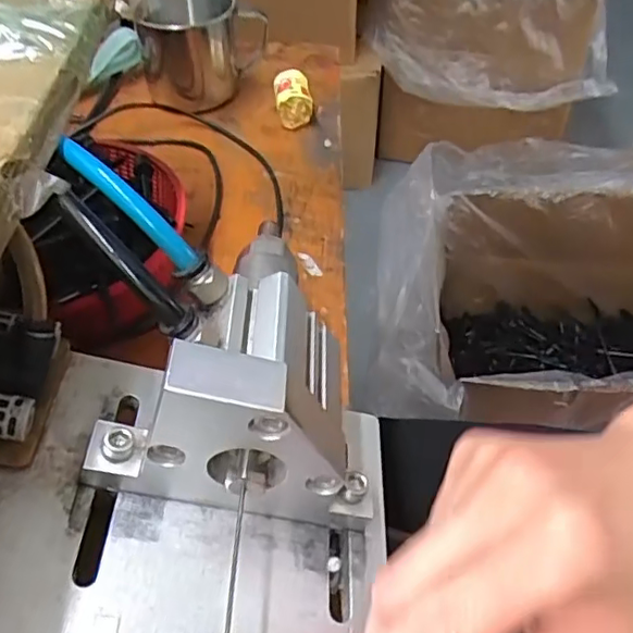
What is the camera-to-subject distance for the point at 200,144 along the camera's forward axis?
0.46 m

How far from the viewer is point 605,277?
100.8 centimetres

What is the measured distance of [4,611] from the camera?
7.84 inches

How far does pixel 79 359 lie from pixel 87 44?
12.8cm

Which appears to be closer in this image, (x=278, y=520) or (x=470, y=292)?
(x=278, y=520)

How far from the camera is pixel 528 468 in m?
0.18

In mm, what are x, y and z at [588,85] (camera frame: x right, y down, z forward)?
(582, -494, 1395)

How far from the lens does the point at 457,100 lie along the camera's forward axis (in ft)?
4.49

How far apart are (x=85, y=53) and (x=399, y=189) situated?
62.3 cm

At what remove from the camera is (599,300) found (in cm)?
105.3

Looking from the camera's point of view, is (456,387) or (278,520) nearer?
(278,520)

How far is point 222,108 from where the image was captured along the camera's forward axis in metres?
0.49

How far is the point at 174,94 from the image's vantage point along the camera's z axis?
47.8 cm

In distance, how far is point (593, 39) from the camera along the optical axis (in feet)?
4.51

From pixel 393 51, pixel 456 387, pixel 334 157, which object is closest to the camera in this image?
pixel 334 157

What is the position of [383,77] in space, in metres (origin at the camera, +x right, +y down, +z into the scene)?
(0.146, -0.521, 1.422)

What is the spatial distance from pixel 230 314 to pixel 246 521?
79 mm

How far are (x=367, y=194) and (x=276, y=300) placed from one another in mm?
1353

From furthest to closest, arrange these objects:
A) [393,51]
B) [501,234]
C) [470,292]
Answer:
1. [393,51]
2. [470,292]
3. [501,234]

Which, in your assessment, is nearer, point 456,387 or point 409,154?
point 456,387

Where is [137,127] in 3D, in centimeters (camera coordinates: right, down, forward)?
(-12.7, -13.4, 46.3)

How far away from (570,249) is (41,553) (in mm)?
901
